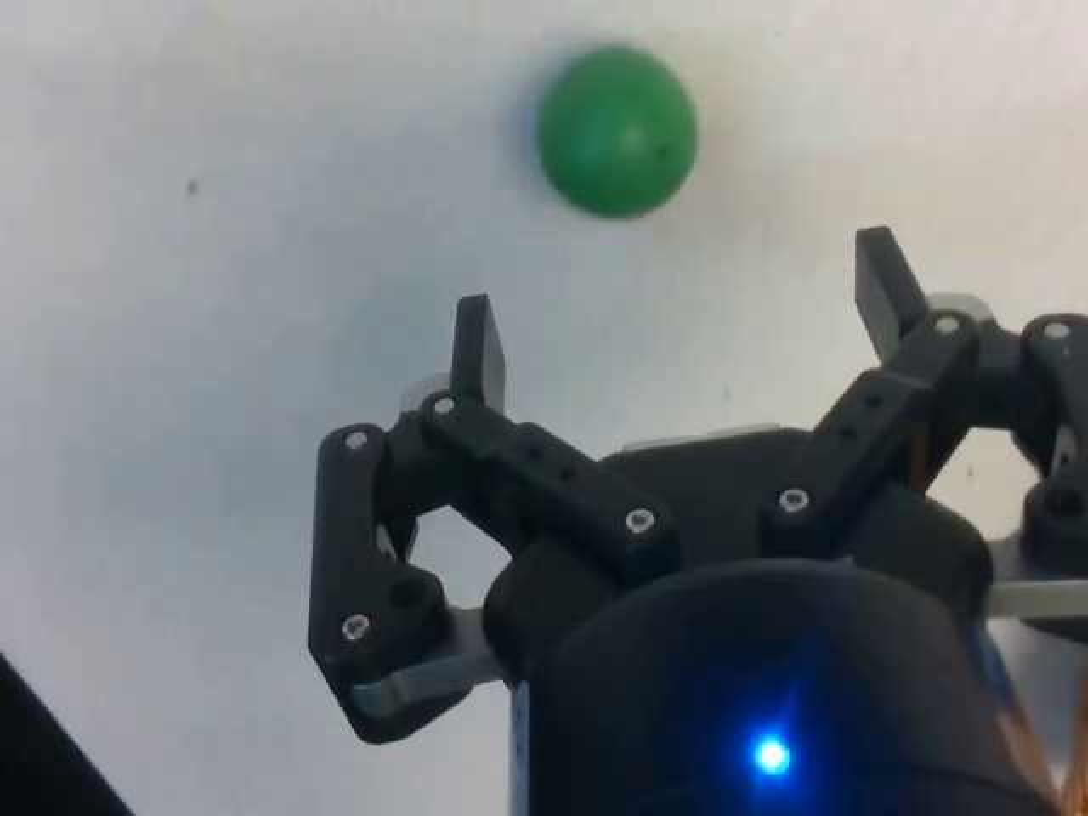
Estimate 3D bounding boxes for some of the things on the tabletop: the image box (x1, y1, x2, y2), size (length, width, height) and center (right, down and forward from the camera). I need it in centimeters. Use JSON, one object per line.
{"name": "green ball", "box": [537, 48, 697, 218], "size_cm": [3.9, 3.6, 4.1], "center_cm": [1.9, -7.8, 28.0]}

